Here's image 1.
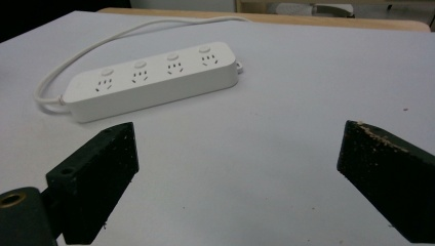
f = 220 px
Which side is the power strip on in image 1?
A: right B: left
B
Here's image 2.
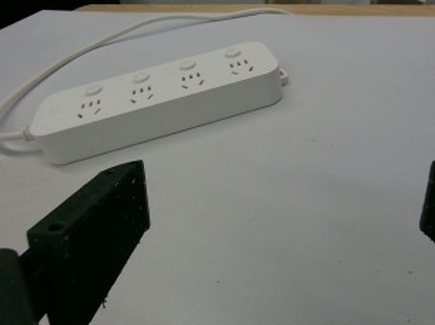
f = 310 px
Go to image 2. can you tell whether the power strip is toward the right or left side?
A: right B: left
B
